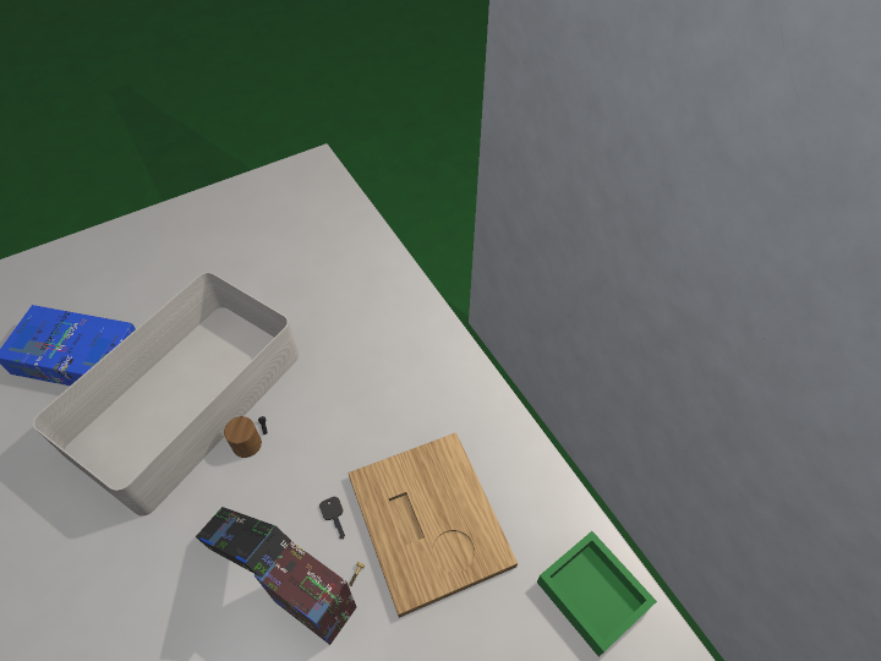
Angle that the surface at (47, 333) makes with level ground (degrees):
0
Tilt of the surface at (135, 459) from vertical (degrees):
90
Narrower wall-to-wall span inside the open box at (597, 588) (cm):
6.3
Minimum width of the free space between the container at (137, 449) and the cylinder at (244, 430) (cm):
1.3
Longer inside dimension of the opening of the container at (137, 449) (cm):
27.3
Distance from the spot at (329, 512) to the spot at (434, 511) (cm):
12.2
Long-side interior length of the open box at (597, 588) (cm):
7.9
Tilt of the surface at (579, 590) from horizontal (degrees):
0
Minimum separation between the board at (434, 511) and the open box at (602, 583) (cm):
2.6
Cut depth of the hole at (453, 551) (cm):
0.3
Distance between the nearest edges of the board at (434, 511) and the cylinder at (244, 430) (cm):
11.8
